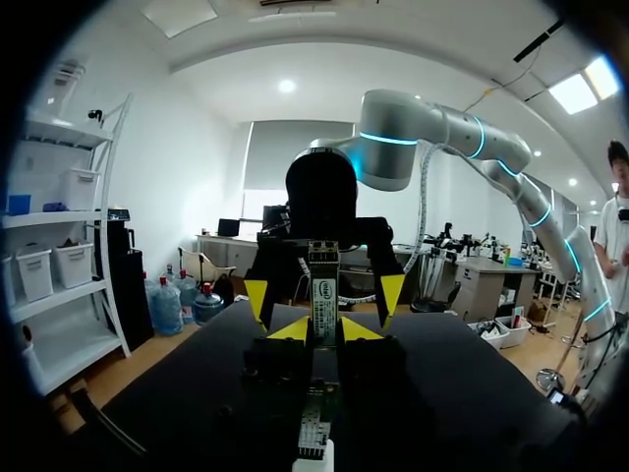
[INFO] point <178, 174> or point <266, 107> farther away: point <266, 107>
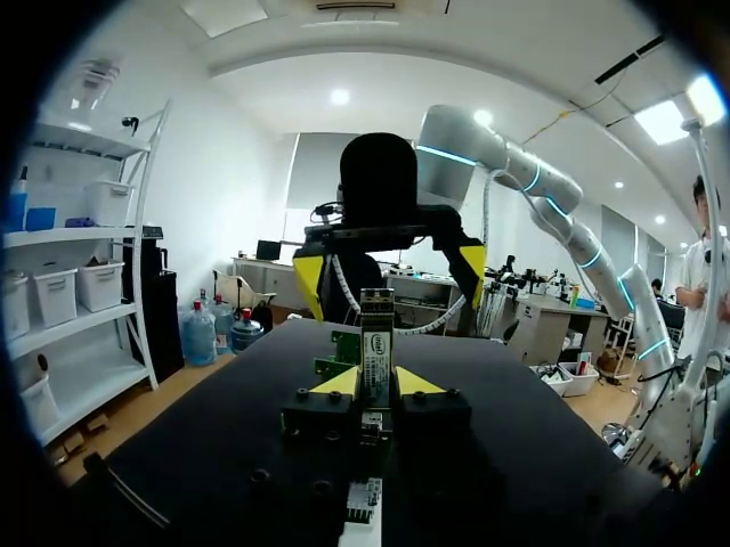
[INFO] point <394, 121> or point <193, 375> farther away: point <394, 121>
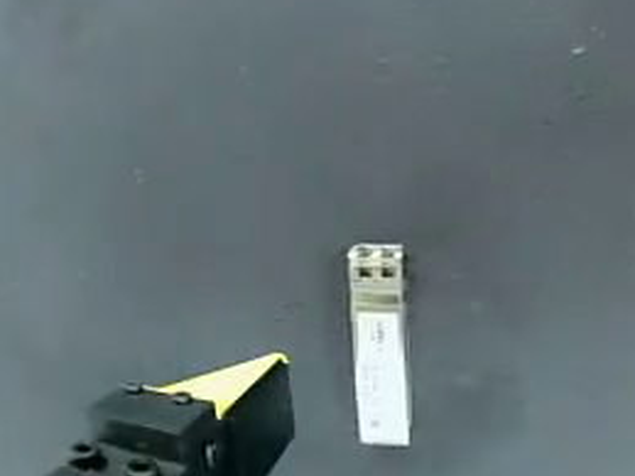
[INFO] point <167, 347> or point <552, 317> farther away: point <167, 347>
